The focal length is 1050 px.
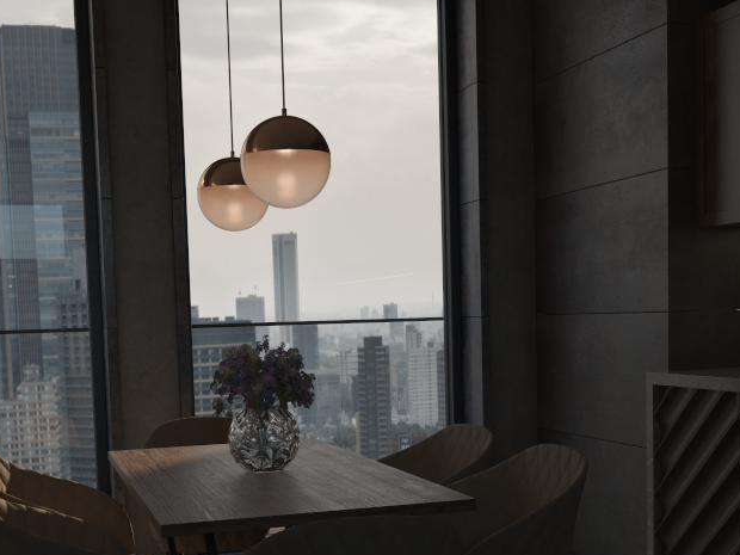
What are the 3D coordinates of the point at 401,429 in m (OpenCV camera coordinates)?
(0.17, 0.82, 5.67)

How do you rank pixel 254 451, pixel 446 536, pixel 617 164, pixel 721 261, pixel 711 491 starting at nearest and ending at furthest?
pixel 446 536, pixel 254 451, pixel 711 491, pixel 721 261, pixel 617 164

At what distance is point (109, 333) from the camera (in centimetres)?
491

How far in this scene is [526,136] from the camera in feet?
18.6

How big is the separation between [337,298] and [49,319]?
4.83 feet

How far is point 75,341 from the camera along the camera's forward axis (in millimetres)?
5146

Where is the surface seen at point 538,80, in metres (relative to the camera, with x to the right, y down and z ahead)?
(0.87, -1.01, 5.64)

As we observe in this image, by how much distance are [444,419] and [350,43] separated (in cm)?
205

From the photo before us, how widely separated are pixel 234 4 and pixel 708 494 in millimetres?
3293

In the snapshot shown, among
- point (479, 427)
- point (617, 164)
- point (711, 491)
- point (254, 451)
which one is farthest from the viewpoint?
point (617, 164)

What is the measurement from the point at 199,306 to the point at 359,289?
0.86 m

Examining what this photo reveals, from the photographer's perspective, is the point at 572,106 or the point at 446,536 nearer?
the point at 446,536

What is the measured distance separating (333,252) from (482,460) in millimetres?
2367

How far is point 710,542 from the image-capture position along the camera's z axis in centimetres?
405

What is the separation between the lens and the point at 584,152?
205 inches

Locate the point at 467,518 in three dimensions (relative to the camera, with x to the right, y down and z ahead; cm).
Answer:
(29, 73, 313)

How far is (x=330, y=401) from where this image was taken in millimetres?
5547

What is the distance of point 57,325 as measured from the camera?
512 cm

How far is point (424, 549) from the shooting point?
6.68 ft

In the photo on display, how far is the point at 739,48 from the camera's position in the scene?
435 centimetres

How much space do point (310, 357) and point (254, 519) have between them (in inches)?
124

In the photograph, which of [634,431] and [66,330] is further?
[66,330]

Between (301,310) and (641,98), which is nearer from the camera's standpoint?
(641,98)
